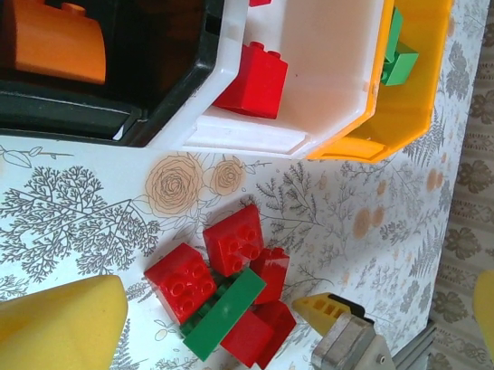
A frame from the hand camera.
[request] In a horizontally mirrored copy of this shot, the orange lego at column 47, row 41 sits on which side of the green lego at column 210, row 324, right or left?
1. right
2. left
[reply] 1
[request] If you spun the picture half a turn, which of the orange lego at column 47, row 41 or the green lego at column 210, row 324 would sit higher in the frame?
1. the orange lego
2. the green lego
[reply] 2
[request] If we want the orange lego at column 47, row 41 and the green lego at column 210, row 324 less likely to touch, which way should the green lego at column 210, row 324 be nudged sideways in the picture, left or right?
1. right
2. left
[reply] 1
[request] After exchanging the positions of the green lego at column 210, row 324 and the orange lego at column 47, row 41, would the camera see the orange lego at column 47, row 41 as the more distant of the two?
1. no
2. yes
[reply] 2
